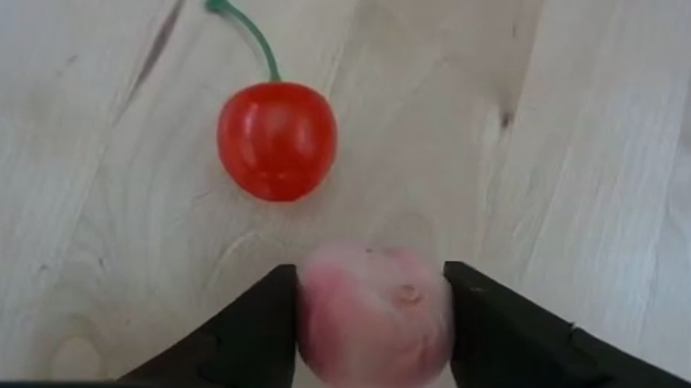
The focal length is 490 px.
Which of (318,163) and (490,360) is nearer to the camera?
(490,360)

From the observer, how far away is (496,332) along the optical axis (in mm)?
75

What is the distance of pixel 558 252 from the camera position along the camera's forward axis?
12.7cm

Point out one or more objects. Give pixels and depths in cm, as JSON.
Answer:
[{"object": "red cherry", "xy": [275, 139], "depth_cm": 9.9}]

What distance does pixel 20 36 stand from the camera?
108 millimetres

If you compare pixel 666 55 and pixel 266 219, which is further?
pixel 666 55

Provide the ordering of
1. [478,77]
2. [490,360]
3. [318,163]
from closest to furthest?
[490,360]
[318,163]
[478,77]

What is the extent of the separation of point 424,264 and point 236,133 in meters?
0.046

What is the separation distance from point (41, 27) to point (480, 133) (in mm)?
109

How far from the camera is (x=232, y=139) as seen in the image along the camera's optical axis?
9.9 centimetres

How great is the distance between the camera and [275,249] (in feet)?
0.371

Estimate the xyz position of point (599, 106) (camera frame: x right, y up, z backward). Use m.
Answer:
(0.067, 0.023, -0.135)

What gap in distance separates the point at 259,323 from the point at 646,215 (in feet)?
0.364

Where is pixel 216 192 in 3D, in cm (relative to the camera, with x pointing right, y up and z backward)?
(-3.0, 0.0, -11.2)

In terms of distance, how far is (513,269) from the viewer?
12.4 cm

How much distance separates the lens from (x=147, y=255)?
107 mm

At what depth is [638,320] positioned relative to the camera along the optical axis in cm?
13.0
